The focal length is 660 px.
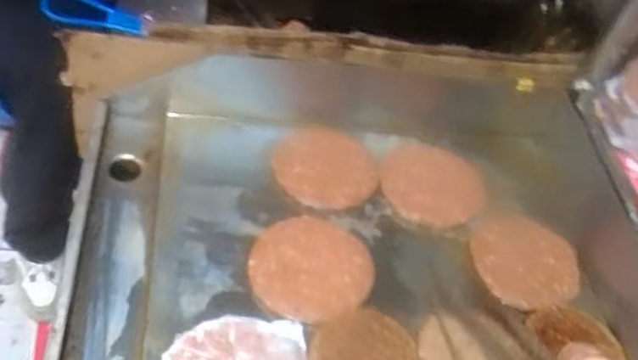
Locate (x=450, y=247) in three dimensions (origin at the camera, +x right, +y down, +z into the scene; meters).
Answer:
(0.122, 0.062, 0.605)

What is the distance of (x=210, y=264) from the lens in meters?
0.55

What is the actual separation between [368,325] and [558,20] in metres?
0.58

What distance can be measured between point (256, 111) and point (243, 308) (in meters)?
0.22

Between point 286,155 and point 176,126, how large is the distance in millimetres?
115

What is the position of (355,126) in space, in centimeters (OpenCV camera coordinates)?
(3.8, -5.5, 67.8)

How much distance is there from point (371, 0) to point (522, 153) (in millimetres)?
344

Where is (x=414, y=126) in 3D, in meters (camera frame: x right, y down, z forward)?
(0.100, -0.056, 0.690)

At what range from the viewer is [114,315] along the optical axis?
516 millimetres

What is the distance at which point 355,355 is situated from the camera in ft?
1.68

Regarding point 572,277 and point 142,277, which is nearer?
point 142,277

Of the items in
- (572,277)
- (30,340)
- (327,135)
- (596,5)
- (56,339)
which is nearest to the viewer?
(56,339)

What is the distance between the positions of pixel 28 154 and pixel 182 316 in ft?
2.77

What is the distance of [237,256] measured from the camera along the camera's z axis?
56.1 cm

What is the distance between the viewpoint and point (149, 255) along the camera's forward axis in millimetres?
555

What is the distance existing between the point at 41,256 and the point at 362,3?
3.002ft

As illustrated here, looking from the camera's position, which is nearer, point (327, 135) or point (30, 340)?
point (327, 135)

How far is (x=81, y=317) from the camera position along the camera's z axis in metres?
0.51

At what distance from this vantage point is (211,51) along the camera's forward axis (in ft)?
2.06

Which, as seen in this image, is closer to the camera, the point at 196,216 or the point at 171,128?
the point at 196,216

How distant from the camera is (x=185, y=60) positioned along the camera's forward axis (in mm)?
626

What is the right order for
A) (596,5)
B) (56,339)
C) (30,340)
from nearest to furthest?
(56,339) → (596,5) → (30,340)

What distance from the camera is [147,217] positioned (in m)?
0.58
